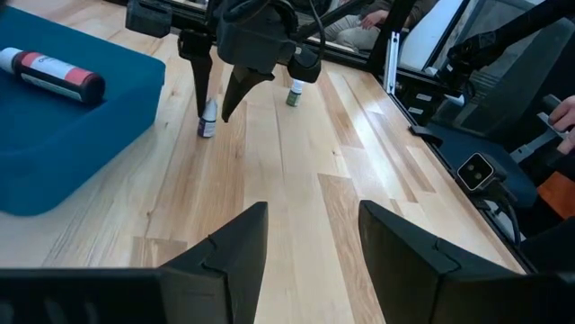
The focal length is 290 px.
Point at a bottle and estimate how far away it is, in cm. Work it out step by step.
Position in the image: (207, 121)
Opposite edges: (205, 137), (209, 99)
Size in the image = √((209 - 205)² + (137 - 99)²) = 38 px
Physical size ≈ 4.5 cm
Depth = focal length · physical size / size in the image = 290 · 4.5 / 38 = 34.3 cm
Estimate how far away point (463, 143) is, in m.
1.41
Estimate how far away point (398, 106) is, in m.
0.62
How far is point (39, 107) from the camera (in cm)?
29.7
